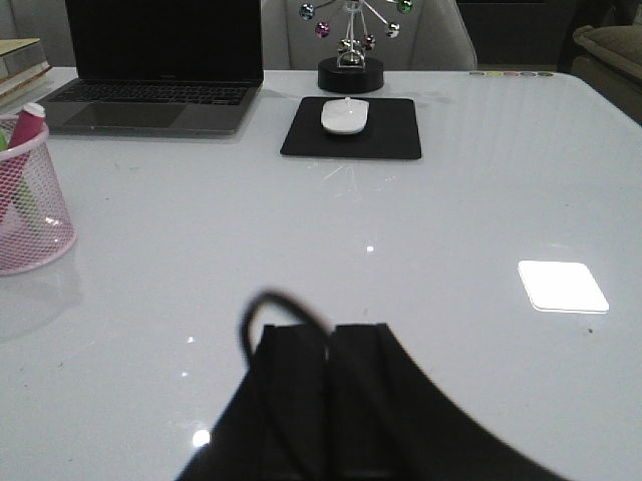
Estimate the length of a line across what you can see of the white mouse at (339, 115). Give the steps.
True size: about 5.7 cm
Edge pixels: (321, 113), (366, 118)
Size in pixels = sqrt((366 - 321)^2 + (118 - 113)^2) = 45 px
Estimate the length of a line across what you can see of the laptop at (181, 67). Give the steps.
True size: about 29.7 cm
Edge pixels: (77, 67), (262, 67)
Size in pixels = 262 - 77 = 185 px
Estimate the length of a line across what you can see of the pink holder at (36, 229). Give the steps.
True size: about 10.4 cm
Edge pixels: (38, 135), (38, 266)
Size in pixels = 266 - 135 = 131 px
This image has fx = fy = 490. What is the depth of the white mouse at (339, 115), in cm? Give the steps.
Distance from the camera = focal length * true size / size in pixels = 490 * 5.7 / 45 = 62.1 cm
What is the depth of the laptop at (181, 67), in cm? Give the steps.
Distance from the camera = focal length * true size / size in pixels = 490 * 29.7 / 185 = 78.7 cm
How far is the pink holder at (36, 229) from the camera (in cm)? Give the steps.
Distance from the camera = focal length * true size / size in pixels = 490 * 10.4 / 131 = 38.9 cm
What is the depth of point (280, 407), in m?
0.083
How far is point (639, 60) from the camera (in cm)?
125.4
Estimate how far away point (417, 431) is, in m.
0.077
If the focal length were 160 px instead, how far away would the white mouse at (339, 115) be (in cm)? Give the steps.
Distance from the camera = focal length * true size / size in pixels = 160 * 5.7 / 45 = 20.3 cm
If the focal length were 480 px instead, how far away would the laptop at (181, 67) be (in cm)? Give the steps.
Distance from the camera = focal length * true size / size in pixels = 480 * 29.7 / 185 = 77.1 cm
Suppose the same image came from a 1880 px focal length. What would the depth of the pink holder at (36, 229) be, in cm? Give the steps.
Distance from the camera = focal length * true size / size in pixels = 1880 * 10.4 / 131 = 149.3 cm
